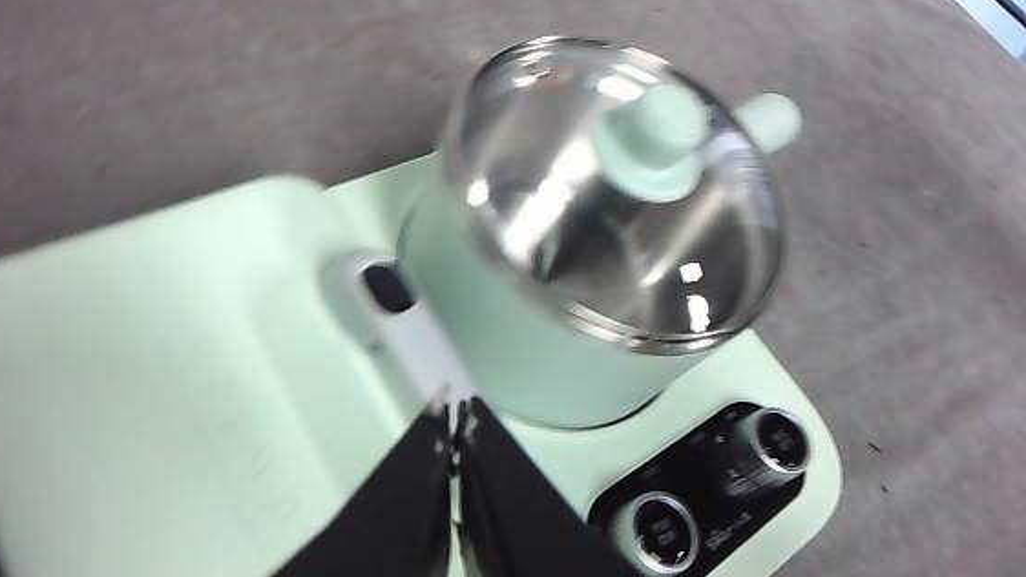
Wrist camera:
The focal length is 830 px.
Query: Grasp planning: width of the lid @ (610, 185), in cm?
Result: Close to 15.1 cm.
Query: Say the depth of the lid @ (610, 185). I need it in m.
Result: Looks like 0.327 m.
